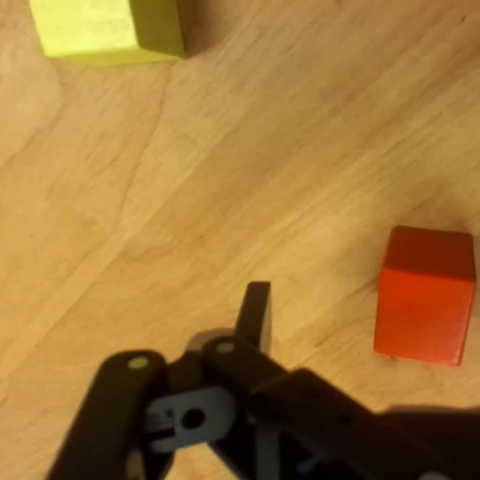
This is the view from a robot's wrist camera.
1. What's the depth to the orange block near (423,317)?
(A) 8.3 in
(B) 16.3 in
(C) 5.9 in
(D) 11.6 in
(C) 5.9 in
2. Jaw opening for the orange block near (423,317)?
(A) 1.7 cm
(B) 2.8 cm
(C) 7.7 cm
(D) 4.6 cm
(B) 2.8 cm
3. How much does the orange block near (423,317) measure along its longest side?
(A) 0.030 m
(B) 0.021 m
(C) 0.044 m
(C) 0.044 m
